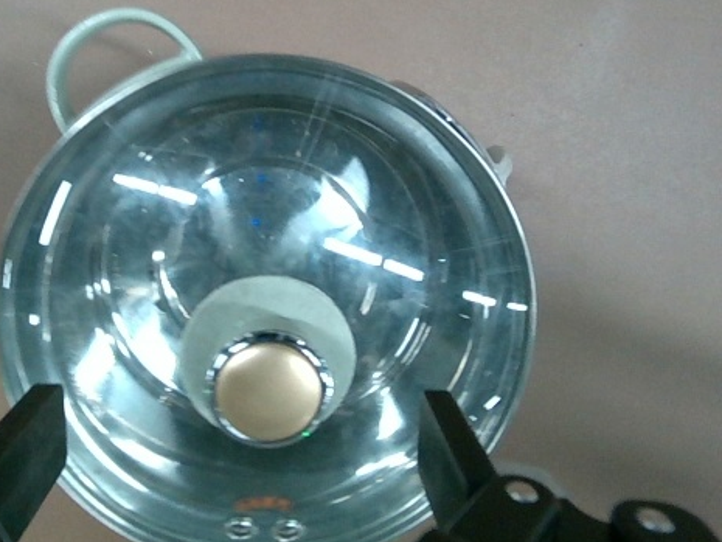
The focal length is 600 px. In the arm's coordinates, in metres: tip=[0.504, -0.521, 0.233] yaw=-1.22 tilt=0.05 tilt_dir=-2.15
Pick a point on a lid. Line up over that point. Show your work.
Lid: pixel (222, 319)
Going straight down, the gripper lands at: (247, 358)
Offset right in the image ≈ -0.008 m
Offset up in the image ≈ 0.009 m
Image right, in the arm's axes = (cos(yaw), sin(yaw)) = (cos(-1.22), sin(-1.22)) = (0.344, -0.939)
Image up, in the arm's axes = (-sin(yaw), cos(yaw)) = (0.939, 0.344)
Move = offset right × image right + offset up × image up = -0.008 × (0.344, -0.939) + 0.009 × (0.939, 0.344) = (0.006, 0.011) m
Goal = tip + move = (0.504, -0.521) + (0.006, 0.011) = (0.510, -0.510) m
Distance to move = √(0.006² + 0.011²) = 0.013 m
Lined up to begin with (within 0.02 m)? 0.013 < 0.02, so yes
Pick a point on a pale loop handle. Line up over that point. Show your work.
Pale loop handle: pixel (126, 16)
Going straight down, the gripper lands at: (247, 358)
Offset right in the image ≈ -0.050 m
Offset up in the image ≈ 0.127 m
Image right, in the arm's axes = (cos(yaw), sin(yaw)) = (cos(-1.22), sin(-1.22)) = (0.344, -0.939)
Image up, in the arm's axes = (-sin(yaw), cos(yaw)) = (0.939, 0.344)
Move = offset right × image right + offset up × image up = -0.050 × (0.344, -0.939) + 0.127 × (0.939, 0.344) = (0.102, 0.091) m
Goal = tip + move = (0.504, -0.521) + (0.102, 0.091) = (0.606, -0.430) m
Distance to move = √(0.102² + 0.091²) = 0.137 m
Lined up to begin with (within 0.02 m)? 0.137 ≥ 0.02, so no
